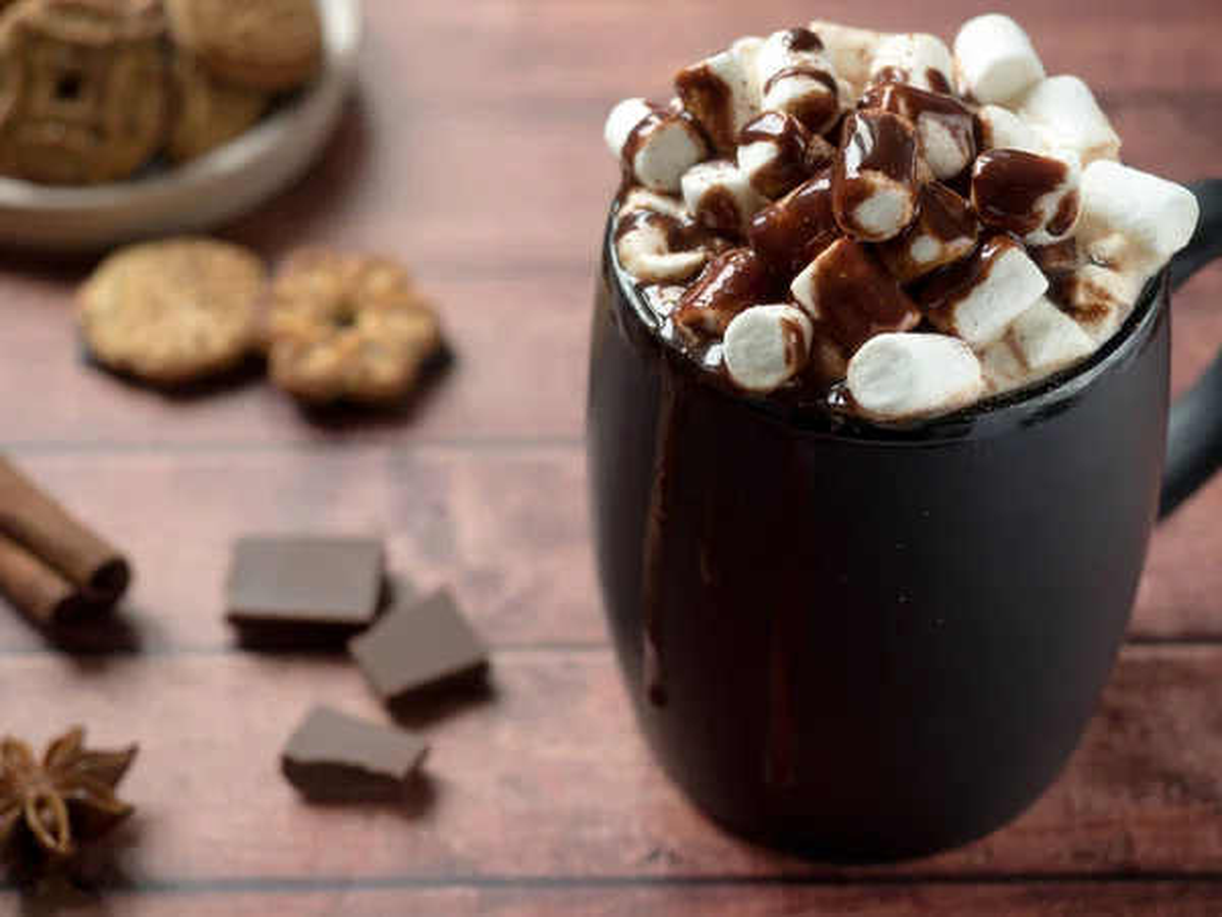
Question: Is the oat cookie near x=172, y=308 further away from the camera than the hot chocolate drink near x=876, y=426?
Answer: Yes

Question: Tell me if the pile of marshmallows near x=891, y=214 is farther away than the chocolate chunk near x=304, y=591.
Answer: No

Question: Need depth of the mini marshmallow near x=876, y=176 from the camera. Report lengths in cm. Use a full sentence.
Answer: The distance from the camera to the mini marshmallow near x=876, y=176 is 37.7 cm.

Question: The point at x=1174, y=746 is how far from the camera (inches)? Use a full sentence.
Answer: The distance from the camera to the point at x=1174, y=746 is 18.8 in.

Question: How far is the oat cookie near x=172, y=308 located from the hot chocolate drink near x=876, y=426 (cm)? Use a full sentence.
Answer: Going straight from the oat cookie near x=172, y=308 to the hot chocolate drink near x=876, y=426 covers 21.9 cm.

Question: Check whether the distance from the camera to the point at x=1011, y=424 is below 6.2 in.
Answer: No

